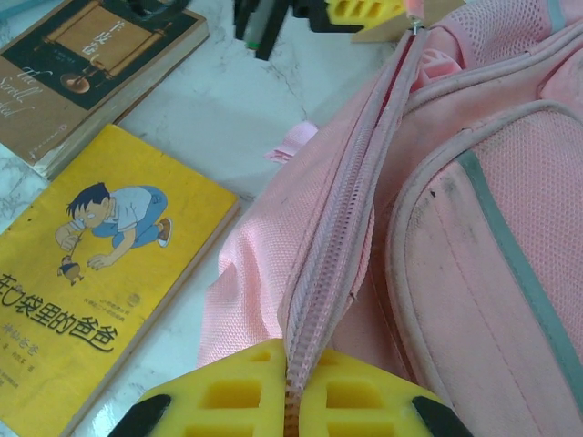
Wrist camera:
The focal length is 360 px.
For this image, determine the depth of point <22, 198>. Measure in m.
0.303 metres
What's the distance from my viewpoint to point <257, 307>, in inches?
4.3 inches
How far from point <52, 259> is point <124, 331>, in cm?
8.4 centimetres
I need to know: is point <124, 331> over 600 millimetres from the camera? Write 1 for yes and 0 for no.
0
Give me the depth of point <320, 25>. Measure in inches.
7.8 inches
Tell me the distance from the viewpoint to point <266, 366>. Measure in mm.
75 millimetres
